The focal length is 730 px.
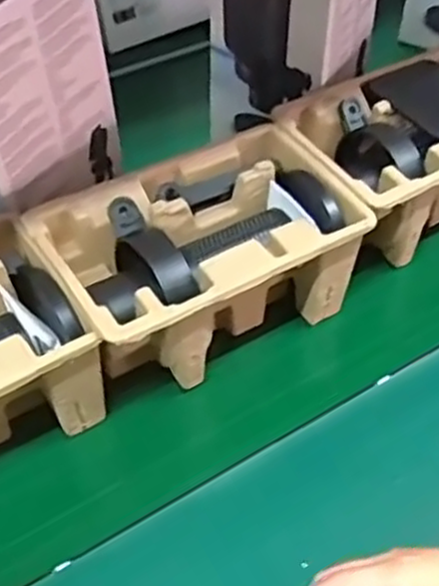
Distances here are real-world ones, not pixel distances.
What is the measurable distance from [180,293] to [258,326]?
110mm

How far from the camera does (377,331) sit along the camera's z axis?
2.229 ft

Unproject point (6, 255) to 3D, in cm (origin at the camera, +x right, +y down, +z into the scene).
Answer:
(-15.6, -2.6, 56.4)

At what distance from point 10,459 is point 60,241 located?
0.169 meters

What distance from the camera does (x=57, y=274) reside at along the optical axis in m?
0.525

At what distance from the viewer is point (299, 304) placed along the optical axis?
0.624 metres

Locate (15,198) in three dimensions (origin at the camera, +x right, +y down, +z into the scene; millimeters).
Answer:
(-157, -71, 599)

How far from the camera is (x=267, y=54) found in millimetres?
689

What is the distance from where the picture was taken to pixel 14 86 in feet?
1.810

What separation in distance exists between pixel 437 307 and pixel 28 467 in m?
0.395

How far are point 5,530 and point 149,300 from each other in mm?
216

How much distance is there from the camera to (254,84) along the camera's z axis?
71.9 cm

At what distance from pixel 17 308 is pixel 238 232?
0.183 metres

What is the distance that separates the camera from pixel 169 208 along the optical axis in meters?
0.575

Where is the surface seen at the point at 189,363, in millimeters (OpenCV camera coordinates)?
(-22, 55, 552)

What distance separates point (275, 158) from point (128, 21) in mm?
366

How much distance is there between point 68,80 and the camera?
0.609 metres

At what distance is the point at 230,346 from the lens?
0.612 metres
